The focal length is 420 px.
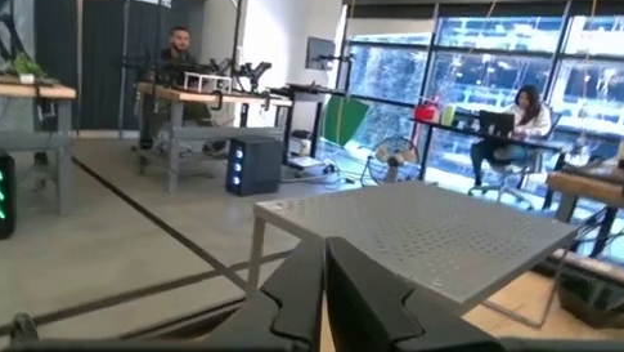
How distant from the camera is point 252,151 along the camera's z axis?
3809 millimetres

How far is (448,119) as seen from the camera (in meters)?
4.22

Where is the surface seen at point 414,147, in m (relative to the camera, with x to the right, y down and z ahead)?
(1.082, -0.297, 4.497)

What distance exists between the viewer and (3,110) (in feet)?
9.65

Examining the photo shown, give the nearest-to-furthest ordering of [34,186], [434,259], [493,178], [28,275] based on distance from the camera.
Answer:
[434,259] → [28,275] → [34,186] → [493,178]

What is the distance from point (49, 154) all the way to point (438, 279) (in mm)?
3440

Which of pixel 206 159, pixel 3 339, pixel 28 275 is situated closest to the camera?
pixel 3 339

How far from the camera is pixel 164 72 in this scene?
11.737 feet

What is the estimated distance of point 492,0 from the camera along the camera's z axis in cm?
402.9

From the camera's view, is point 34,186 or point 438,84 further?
point 438,84

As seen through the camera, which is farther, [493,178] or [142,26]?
[142,26]

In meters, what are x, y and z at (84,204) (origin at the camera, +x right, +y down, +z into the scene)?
(-1.713, 0.213, 3.019)

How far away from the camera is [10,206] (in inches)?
91.37

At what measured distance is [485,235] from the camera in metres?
0.43

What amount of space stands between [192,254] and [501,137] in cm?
263.4

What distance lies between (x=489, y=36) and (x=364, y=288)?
454.9cm

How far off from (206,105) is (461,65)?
2.53m

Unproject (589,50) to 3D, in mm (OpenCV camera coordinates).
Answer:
(2335, -1049, 3649)

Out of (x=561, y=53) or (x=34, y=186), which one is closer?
(x=34, y=186)

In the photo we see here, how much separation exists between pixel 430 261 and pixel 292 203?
15.7 centimetres

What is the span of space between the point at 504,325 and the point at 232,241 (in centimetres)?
238.2

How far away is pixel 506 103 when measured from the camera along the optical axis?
13.170ft

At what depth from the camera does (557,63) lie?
148.51 inches
